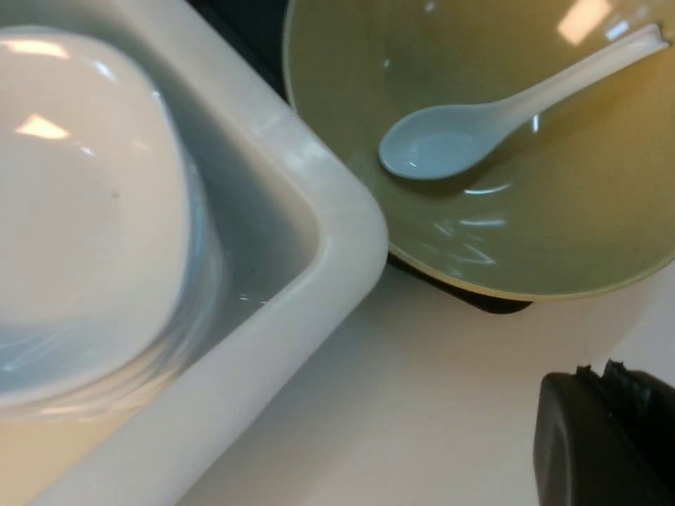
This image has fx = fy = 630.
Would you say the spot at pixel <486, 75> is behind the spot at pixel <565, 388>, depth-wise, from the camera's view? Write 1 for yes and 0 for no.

1

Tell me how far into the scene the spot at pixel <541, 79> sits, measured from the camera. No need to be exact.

Measured from the camera, the spot at pixel <541, 79> is 376mm away.

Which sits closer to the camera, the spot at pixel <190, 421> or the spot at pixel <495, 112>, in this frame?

When the spot at pixel <190, 421> and the spot at pixel <495, 112> are compared by distance to the camera, the closer is the spot at pixel <190, 421>.

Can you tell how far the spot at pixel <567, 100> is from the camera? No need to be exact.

Seen from the camera, the spot at pixel <567, 100> lies at a depth of 366mm.

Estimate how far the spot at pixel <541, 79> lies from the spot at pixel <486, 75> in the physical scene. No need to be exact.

Straight-line distance, the spot at pixel <486, 75> to the spot at pixel <541, 79>: 32mm.

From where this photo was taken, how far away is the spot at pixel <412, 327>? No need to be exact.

The distance between the lens and the spot at pixel <412, 327> is 351mm.

